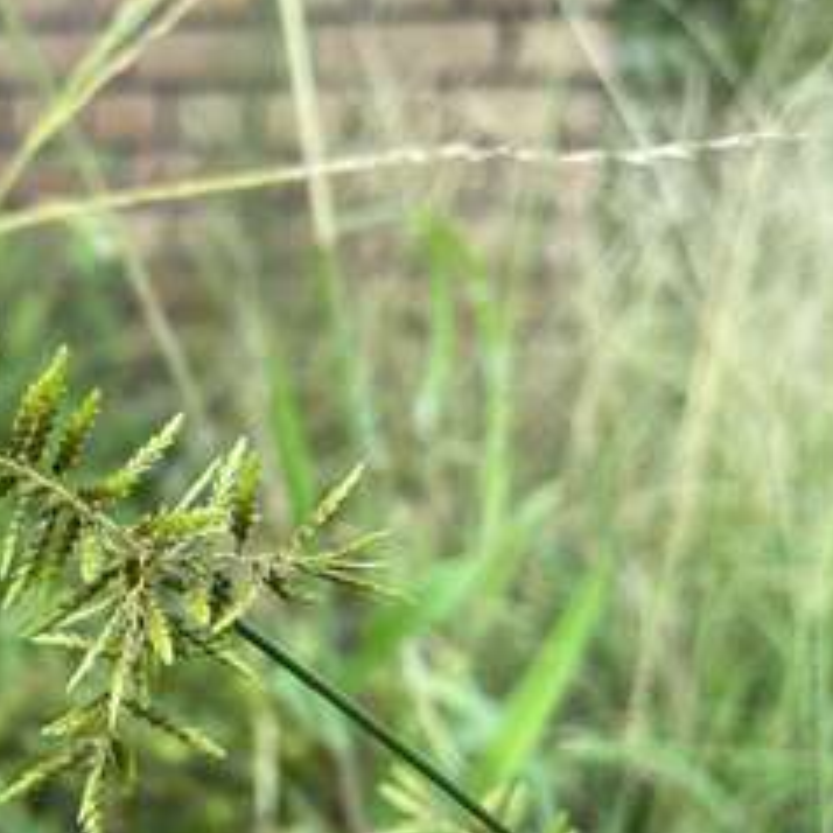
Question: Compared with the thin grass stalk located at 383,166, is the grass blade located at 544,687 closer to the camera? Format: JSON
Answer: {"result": false}

